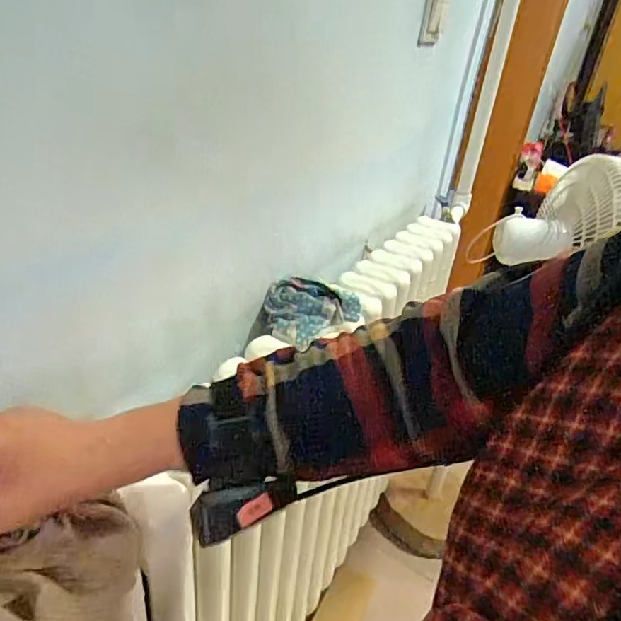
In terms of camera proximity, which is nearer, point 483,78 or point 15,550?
point 15,550

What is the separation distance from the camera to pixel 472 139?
51.10 inches

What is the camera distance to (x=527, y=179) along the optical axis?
220.5 cm

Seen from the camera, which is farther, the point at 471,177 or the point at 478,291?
the point at 471,177

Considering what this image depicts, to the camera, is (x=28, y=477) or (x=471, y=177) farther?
(x=471, y=177)

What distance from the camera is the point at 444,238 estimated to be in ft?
3.42

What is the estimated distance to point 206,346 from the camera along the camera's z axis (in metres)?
0.63

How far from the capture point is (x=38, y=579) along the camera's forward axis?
335 millimetres

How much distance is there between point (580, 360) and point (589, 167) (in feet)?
3.50

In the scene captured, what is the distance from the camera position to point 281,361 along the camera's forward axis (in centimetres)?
37.5

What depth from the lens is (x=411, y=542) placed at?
141.2cm

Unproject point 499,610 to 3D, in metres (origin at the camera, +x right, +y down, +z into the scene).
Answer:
(0.078, 0.123, 0.212)

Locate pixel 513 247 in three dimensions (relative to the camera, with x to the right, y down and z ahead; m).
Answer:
(0.464, -0.145, 1.181)

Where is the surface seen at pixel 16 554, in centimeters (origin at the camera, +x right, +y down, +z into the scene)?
(-18.9, 15.7, 33.2)

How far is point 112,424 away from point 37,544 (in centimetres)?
9.8

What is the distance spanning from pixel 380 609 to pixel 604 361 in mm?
1254

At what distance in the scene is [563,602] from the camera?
19.0 centimetres

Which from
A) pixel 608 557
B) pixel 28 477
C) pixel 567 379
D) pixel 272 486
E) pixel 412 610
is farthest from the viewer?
pixel 412 610

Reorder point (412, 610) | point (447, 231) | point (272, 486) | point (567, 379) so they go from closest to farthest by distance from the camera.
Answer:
1. point (567, 379)
2. point (272, 486)
3. point (447, 231)
4. point (412, 610)

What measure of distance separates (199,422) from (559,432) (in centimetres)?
21.5

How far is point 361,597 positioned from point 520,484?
119.9 cm

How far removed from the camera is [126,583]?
0.37m

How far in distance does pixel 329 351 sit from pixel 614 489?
205 millimetres
